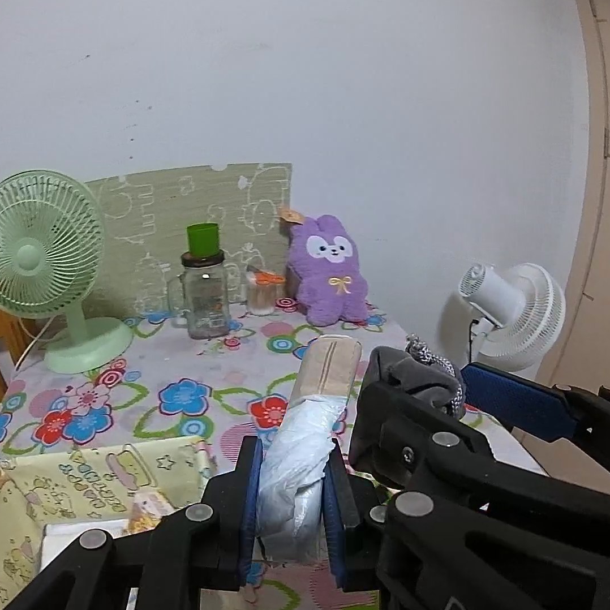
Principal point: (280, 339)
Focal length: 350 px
**Can you work out the 3D position of the purple plush rabbit relative to the camera? Please use x right, y forward, z up and give the numbers in inches.**
(2.6, 24.1, 7.4)

